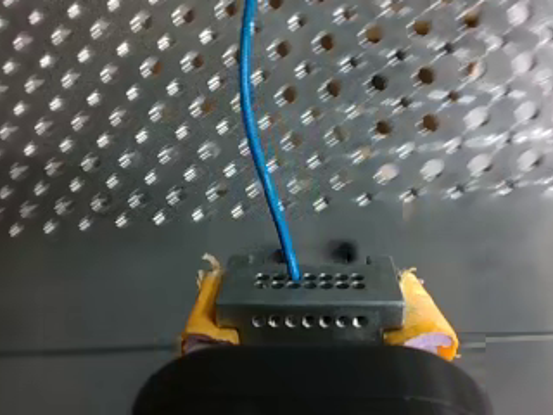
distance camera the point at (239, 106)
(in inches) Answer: 9
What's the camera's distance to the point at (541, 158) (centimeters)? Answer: 21
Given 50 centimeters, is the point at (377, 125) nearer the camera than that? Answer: yes
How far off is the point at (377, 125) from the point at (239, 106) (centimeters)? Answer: 6
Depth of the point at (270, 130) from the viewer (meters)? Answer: 0.24
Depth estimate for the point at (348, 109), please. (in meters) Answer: 0.23
